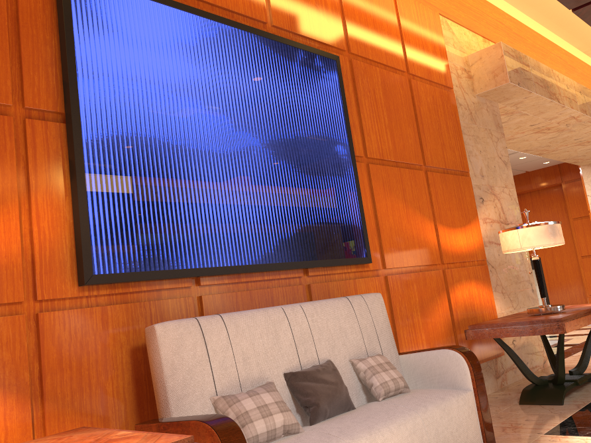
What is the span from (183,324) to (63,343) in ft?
1.56

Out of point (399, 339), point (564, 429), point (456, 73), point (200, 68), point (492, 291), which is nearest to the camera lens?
point (200, 68)

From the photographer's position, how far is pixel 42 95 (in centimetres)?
249

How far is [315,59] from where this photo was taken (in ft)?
12.7

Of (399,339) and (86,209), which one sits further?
(399,339)

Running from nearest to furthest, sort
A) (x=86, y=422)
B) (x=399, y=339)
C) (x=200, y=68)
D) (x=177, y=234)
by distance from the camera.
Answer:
(x=86, y=422)
(x=177, y=234)
(x=200, y=68)
(x=399, y=339)

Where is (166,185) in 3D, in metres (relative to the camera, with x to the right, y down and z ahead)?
(-0.62, -0.17, 2.80)

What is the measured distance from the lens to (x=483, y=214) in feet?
17.8

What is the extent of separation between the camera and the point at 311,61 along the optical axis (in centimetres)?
383

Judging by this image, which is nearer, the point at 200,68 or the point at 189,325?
the point at 189,325

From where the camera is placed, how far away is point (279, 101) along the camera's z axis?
11.5 feet

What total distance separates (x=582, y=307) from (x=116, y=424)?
3.65 meters

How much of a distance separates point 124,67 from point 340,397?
1860 mm

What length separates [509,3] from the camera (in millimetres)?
7140

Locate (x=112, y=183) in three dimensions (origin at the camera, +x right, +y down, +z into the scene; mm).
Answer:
(-810, -167, 2588)

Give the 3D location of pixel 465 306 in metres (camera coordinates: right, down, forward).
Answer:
(1.37, 0.69, 4.75)

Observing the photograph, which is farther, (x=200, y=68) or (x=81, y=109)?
(x=200, y=68)

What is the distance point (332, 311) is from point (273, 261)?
16.4 inches

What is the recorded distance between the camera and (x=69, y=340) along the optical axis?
2.37m

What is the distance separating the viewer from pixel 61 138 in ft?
8.24

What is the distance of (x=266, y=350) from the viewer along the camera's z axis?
2.73m

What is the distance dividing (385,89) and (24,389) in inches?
131

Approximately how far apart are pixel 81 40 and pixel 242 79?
971mm
